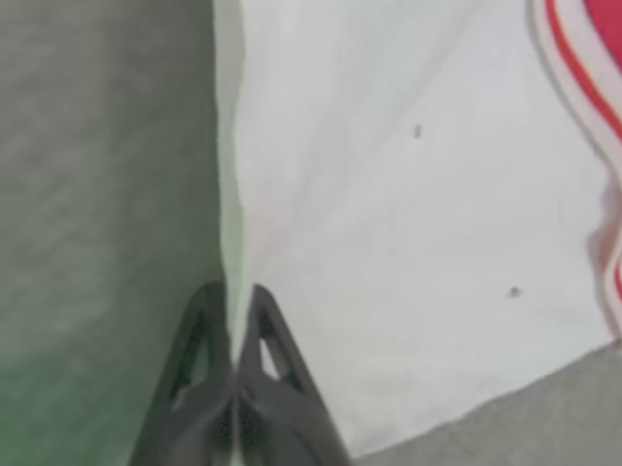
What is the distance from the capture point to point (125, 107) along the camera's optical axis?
0.314 ft

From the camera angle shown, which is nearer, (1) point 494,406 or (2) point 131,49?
(2) point 131,49

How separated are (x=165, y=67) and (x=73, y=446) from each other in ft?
0.211

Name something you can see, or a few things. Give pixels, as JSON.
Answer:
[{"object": "white sleeve", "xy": [410, 91]}]

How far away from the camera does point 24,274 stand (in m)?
0.089

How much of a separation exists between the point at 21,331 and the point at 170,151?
3.7 cm

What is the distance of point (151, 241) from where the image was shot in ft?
0.329

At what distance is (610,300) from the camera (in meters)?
0.187

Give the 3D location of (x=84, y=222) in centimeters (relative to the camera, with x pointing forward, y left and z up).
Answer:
(9.3, 3.6, 0.2)

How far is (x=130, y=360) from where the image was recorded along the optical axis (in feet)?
0.328

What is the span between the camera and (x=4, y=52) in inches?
3.33

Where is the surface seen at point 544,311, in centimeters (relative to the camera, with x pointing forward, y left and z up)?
(17.2, -6.2, -2.1)

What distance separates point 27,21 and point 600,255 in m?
0.162

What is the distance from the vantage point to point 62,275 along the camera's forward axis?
0.092 m

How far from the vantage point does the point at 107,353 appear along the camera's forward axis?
98mm
